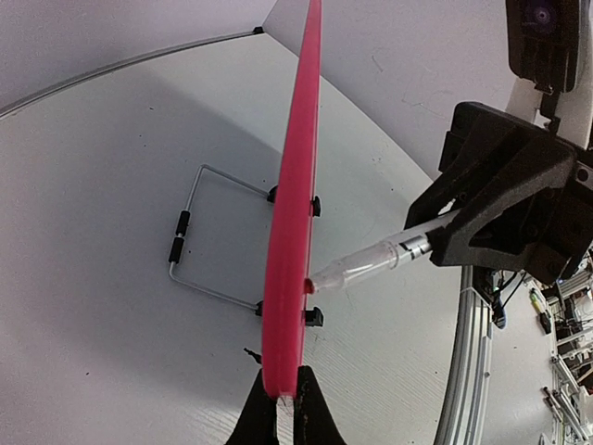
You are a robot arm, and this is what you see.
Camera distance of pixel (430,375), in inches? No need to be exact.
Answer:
16
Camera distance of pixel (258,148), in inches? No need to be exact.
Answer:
18
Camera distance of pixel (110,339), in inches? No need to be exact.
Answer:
9
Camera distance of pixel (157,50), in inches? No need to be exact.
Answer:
19
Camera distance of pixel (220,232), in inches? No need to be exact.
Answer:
14
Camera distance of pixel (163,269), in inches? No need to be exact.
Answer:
12
